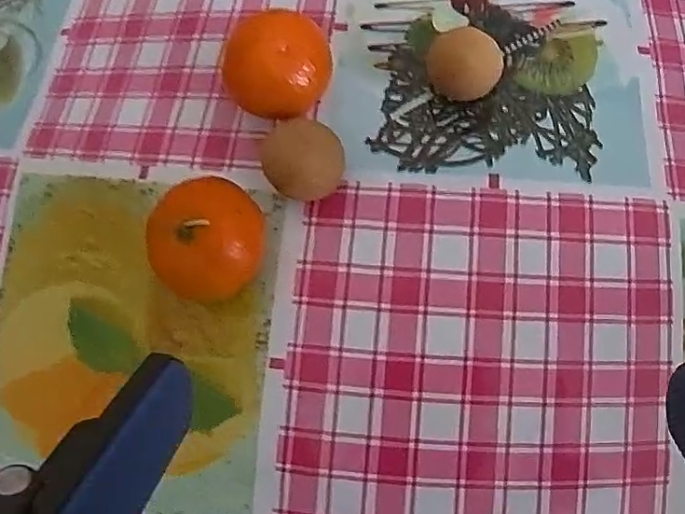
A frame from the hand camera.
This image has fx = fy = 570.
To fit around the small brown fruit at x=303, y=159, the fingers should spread 2.6 cm.
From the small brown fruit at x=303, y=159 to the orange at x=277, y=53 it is 3.5 cm.
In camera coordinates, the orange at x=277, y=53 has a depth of 17.3 cm.
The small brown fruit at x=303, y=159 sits 17.1 cm from the camera.
